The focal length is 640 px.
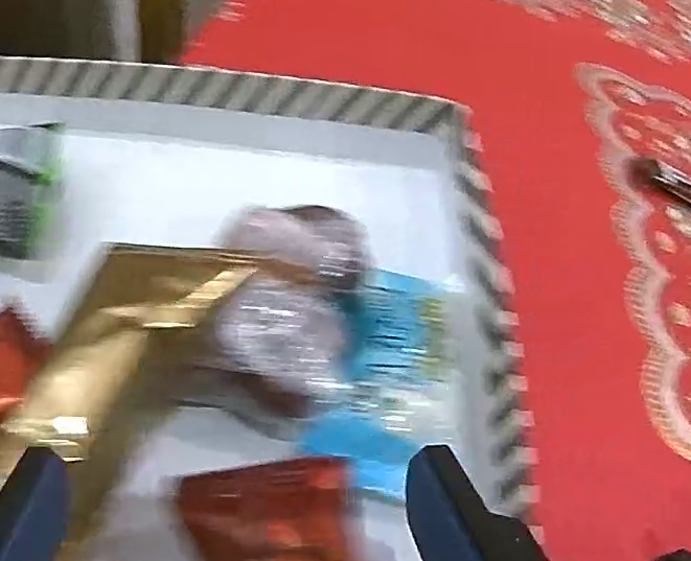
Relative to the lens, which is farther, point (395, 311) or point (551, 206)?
point (551, 206)

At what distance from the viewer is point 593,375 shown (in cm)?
23.4

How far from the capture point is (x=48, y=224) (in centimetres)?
22.1

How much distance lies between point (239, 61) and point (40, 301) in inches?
6.80

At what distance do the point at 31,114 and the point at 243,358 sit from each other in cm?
16.1

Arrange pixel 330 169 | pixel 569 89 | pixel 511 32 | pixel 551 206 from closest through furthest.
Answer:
pixel 330 169 < pixel 551 206 < pixel 569 89 < pixel 511 32

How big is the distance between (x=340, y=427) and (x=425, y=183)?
0.134 metres

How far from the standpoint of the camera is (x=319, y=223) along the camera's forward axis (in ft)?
0.654

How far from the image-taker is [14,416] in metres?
0.136

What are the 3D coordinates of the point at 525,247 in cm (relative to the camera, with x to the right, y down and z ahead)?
(7.8, -1.4, 27.0)

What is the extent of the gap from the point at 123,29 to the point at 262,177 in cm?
53.4

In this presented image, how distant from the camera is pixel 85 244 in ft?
0.718

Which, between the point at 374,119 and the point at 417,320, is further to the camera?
the point at 374,119

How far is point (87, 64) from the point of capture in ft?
0.761

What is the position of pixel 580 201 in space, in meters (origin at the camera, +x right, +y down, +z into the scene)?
(0.116, -0.038, 0.300)

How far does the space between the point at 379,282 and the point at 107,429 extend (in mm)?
102

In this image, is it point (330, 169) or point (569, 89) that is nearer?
point (330, 169)

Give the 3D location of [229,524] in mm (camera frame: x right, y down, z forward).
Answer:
(-25, 55, 135)

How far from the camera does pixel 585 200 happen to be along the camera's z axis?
301mm

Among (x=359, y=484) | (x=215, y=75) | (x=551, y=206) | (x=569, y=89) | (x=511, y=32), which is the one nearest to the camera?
(x=359, y=484)

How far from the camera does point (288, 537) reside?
135 mm

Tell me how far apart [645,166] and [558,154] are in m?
0.052

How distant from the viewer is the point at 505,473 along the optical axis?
170 mm
